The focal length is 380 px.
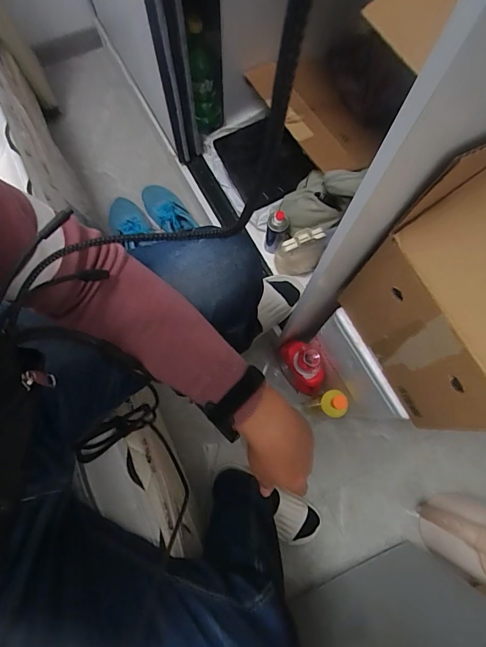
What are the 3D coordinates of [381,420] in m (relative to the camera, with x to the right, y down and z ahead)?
(0.377, 0.266, 1.031)

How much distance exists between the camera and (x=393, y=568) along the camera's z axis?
0.90m

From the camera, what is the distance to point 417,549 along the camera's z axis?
0.91m

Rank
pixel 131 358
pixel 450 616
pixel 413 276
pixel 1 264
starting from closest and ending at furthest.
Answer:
pixel 1 264, pixel 131 358, pixel 413 276, pixel 450 616

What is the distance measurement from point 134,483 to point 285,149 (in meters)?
0.83

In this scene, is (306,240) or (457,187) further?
(306,240)

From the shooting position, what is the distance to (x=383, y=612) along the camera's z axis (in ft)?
2.76

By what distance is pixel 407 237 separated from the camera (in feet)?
1.38

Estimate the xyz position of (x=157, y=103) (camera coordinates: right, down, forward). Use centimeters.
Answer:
(-25.1, -64.2, 110.5)

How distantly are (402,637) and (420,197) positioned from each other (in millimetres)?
907

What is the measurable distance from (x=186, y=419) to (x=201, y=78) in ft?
2.90

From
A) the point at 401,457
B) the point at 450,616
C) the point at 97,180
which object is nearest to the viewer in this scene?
the point at 450,616

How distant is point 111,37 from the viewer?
1.27 meters

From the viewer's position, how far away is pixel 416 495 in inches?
38.36

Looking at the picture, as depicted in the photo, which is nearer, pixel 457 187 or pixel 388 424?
pixel 457 187

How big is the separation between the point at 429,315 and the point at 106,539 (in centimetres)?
48.6

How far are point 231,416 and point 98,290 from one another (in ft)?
0.61

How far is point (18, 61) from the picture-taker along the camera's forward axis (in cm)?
103.8

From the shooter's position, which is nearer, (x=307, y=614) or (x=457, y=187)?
(x=457, y=187)

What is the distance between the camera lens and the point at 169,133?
3.431ft

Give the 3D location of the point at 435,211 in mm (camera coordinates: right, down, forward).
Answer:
(204, -119, 402)

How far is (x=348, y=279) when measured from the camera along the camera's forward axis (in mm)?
603

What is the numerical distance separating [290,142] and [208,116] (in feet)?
0.99
